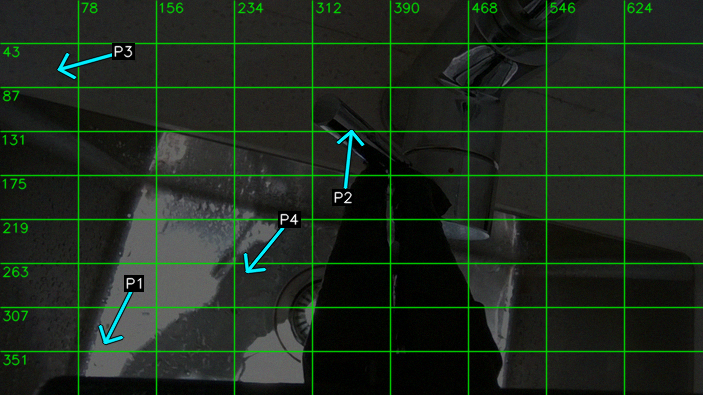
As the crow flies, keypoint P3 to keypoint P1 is 28.5 cm.
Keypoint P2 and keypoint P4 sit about 32.7 cm from each other.
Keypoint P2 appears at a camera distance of 11.6 cm.
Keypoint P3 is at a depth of 20.1 cm.
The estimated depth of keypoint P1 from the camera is 36.1 cm.
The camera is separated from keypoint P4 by 40.3 cm.
